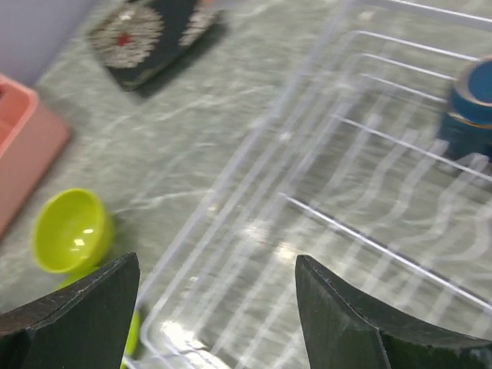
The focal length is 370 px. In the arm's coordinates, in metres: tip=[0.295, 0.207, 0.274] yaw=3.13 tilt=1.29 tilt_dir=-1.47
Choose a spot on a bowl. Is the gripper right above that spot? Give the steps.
Bowl: at (73, 233)
Spot straight below the gripper: (317, 326)
Error right in the image ≈ -0.313 m
Error up in the image ≈ 0.129 m
Image right, in the arm's axes = (cos(yaw), sin(yaw)) = (cos(3.13), sin(3.13)) = (-1.000, 0.012)
Image up, in the arm's axes = (-sin(yaw), cos(yaw)) = (-0.012, -1.000)
Move = error right · image right + error up · image up = -0.313 · (-1.000, 0.012) + 0.129 · (-0.012, -1.000) = (0.311, -0.133) m
New position = tip + move = (0.295, 0.207) + (0.311, -0.133) = (0.606, 0.074) m
Length of the move = √(0.311² + (-0.133)²) = 0.338 m
Lined up (within 0.02 m)? 0.338 ≥ 0.02, so no
